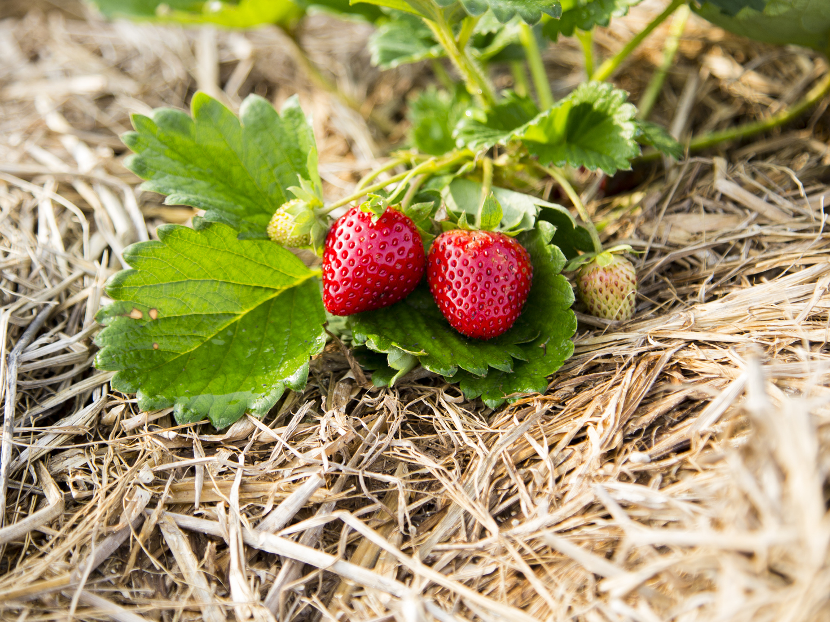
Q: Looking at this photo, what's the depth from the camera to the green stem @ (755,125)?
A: 280 mm
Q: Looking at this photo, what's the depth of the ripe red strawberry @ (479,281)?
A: 210 mm
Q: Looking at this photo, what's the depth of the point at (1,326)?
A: 235 mm
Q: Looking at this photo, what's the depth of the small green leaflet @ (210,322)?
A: 233 mm
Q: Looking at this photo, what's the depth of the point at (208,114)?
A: 241 mm
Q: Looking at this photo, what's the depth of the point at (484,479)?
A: 208 mm
